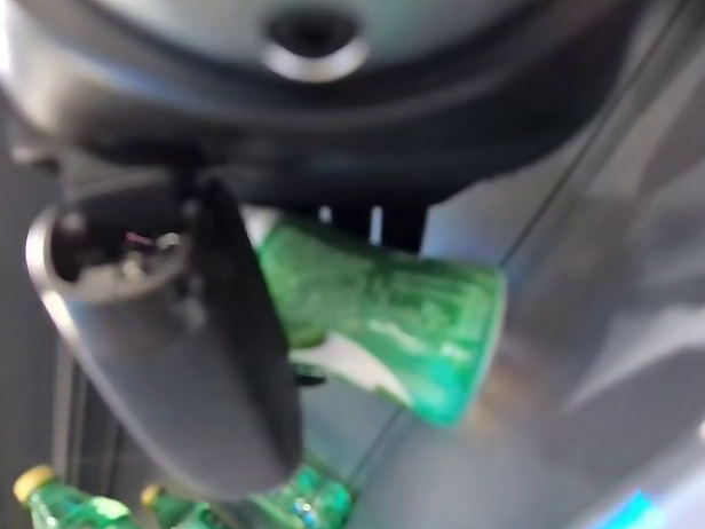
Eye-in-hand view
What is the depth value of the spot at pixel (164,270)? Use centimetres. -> approximately 4.7 cm
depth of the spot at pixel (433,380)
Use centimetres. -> approximately 7.9 cm
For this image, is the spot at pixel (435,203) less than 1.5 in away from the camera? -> no
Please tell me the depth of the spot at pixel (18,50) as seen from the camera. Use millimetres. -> approximately 42 mm
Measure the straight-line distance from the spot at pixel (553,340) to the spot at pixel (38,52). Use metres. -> approximately 0.224 m
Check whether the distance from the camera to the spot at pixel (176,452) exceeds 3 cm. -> yes
